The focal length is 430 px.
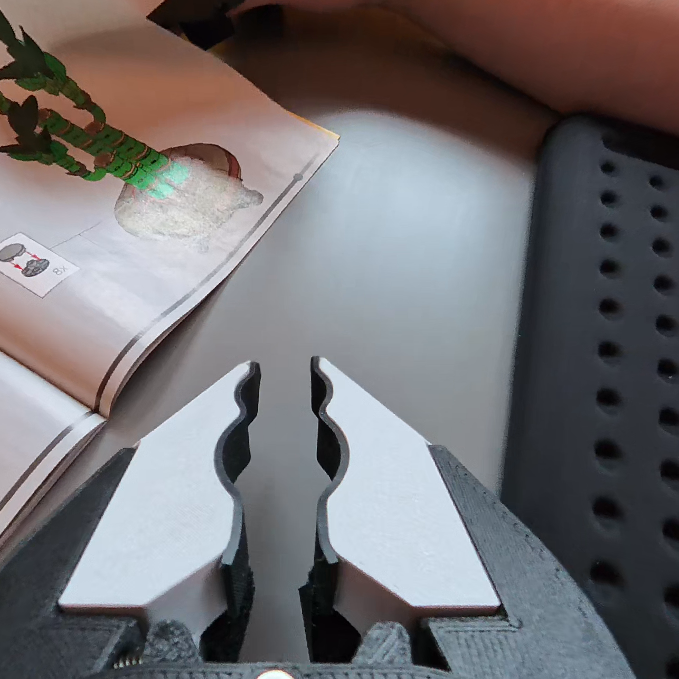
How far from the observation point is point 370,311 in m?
0.20

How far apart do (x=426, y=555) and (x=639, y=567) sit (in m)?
0.12

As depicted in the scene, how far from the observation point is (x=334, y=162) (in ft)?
0.80

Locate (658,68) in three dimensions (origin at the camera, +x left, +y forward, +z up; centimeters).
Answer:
(-14.8, 24.7, 12.5)

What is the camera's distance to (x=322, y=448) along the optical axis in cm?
10.7

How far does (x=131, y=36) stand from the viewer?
22.1 cm

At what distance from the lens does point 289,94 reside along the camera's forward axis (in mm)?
264

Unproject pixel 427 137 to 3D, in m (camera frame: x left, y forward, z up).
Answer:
(-0.045, 0.264, 0.109)

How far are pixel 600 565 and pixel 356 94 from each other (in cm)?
26.2

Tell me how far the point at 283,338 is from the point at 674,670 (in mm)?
172

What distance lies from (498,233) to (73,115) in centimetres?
22.9

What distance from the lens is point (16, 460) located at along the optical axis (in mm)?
136

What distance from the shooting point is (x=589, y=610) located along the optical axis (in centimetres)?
6.3

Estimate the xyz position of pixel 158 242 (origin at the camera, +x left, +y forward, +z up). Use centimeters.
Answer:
(8.6, 19.7, 4.4)

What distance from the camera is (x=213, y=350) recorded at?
0.18m

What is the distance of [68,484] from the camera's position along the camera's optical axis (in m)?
0.14
